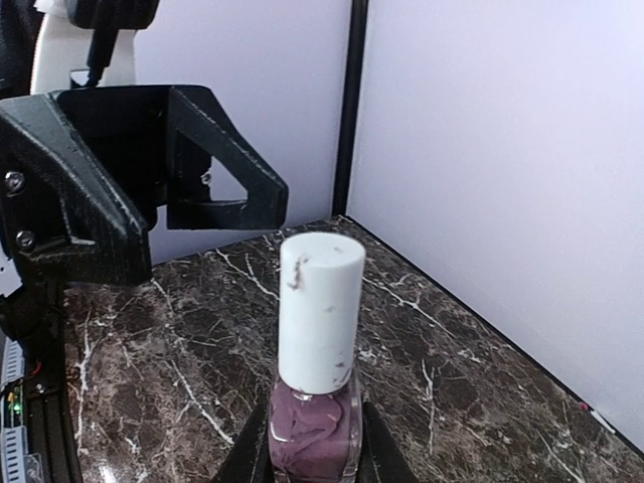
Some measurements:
the depth at the surface at (595,258), in centimeters?
About 41.6 centimetres.
the depth at the surface at (279,144), in centimeters?
About 77.7 centimetres.
the depth at the surface at (157,23), in centimeters?
About 50.5 centimetres.
the depth at the surface at (338,12), in centimeters?
About 68.1 centimetres.
